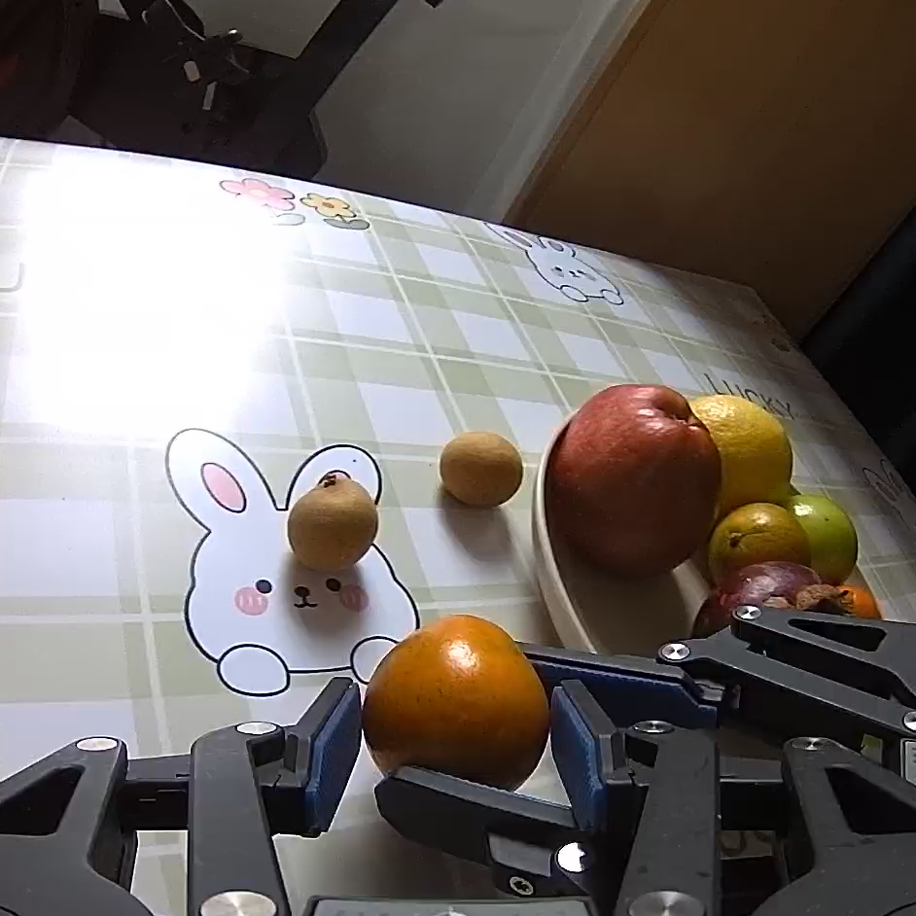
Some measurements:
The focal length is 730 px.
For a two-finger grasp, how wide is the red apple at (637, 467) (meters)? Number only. 0.060
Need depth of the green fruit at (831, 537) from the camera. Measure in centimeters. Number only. 28.5
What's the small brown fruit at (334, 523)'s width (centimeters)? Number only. 2.7
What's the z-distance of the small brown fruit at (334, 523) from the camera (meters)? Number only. 0.199
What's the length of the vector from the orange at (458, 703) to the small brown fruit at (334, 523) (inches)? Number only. 3.0
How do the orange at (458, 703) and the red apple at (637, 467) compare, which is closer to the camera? orange
